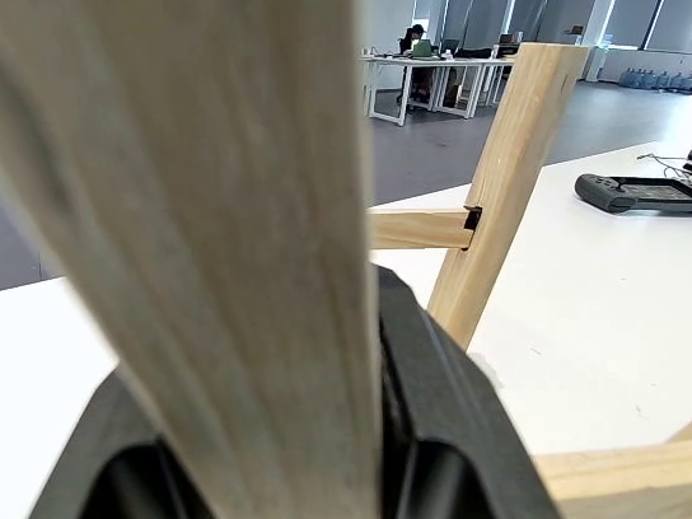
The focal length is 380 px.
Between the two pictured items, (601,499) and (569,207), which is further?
(569,207)

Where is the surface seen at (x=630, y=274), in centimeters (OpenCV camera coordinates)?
(34.1, 1.8, 49.3)

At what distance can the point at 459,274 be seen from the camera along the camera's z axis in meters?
0.237

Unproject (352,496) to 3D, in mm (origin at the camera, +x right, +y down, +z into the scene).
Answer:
(1, 39, 63)

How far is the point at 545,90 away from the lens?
0.181 meters

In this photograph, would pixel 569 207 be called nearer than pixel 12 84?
No

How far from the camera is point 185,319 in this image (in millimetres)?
50

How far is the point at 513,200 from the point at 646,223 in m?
0.579

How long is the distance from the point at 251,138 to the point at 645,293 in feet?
1.774

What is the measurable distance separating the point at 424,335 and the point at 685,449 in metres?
0.124

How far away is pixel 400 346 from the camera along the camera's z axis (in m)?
0.064

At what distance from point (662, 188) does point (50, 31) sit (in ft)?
3.017

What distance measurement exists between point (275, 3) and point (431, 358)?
5.3 centimetres

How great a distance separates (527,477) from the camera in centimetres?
5.5

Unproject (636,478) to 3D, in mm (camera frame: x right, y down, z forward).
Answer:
(86, 65, 121)

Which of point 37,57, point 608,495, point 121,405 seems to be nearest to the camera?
point 37,57

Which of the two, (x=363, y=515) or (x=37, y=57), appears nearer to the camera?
(x=37, y=57)

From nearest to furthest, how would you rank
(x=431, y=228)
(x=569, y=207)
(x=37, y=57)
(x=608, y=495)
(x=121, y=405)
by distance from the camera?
(x=37, y=57)
(x=121, y=405)
(x=608, y=495)
(x=431, y=228)
(x=569, y=207)

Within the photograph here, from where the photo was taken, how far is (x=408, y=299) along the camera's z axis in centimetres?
7.2

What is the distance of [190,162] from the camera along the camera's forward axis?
0.044 meters

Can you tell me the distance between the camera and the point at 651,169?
87.7cm

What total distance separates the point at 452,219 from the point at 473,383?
0.166 metres

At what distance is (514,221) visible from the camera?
0.701ft
